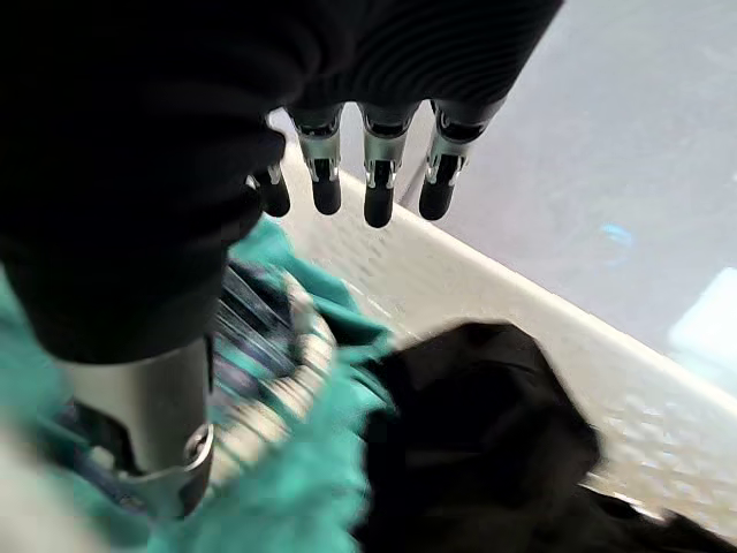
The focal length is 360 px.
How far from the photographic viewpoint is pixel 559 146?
0.474 meters

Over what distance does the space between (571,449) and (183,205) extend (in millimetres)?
219

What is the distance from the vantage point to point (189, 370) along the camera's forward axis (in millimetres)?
68

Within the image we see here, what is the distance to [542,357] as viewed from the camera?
21.5 centimetres

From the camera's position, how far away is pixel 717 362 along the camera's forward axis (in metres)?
0.406

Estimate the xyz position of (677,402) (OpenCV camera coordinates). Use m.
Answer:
(0.205, 0.068, 0.226)

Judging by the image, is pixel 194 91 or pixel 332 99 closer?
pixel 194 91

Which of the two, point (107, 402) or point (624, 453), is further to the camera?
point (624, 453)

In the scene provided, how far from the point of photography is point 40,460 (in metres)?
0.141

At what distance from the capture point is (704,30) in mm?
389

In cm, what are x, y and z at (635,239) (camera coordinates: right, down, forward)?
(34.9, -6.7, 44.4)

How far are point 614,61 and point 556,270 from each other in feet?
0.823

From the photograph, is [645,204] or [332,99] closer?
[332,99]

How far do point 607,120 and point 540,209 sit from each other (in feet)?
0.409

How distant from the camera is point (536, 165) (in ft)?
1.602

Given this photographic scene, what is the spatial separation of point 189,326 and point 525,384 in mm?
192

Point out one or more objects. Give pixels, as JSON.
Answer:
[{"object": "black garment", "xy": [484, 426]}, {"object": "teal cloth", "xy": [304, 462]}]

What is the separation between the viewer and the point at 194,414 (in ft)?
0.244
